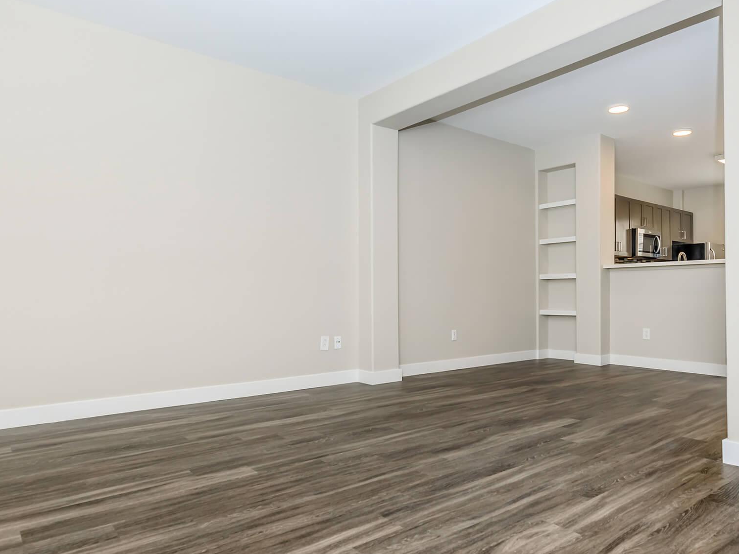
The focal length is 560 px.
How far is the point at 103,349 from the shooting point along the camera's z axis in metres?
3.71

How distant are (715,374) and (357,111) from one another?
4109mm

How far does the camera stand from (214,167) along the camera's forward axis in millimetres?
4182

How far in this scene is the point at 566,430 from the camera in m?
2.91

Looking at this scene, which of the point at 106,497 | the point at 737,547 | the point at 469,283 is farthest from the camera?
the point at 469,283

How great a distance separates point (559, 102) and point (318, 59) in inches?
87.1

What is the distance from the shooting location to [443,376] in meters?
5.06

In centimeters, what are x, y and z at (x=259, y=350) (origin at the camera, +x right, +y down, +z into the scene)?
(-83, 57, 435)

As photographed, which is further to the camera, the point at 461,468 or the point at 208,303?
the point at 208,303

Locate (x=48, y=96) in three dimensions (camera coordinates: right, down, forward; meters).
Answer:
(-1.92, -1.08, 3.60)

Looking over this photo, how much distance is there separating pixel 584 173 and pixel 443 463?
446 cm

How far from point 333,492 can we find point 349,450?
56 cm

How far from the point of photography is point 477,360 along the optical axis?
228 inches

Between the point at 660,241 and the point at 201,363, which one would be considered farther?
the point at 660,241

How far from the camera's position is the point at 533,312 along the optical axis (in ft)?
21.1

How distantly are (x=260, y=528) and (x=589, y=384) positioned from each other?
3.38 m

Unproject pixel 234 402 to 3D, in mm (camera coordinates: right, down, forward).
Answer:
(-930, 892, 3989)

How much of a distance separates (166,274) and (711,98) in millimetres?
4695

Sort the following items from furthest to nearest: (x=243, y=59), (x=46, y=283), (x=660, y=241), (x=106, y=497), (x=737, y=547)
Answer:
1. (x=660, y=241)
2. (x=243, y=59)
3. (x=46, y=283)
4. (x=106, y=497)
5. (x=737, y=547)

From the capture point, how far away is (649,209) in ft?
26.1

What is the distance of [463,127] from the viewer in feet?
18.9

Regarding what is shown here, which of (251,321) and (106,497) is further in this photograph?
(251,321)

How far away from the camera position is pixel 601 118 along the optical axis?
532cm
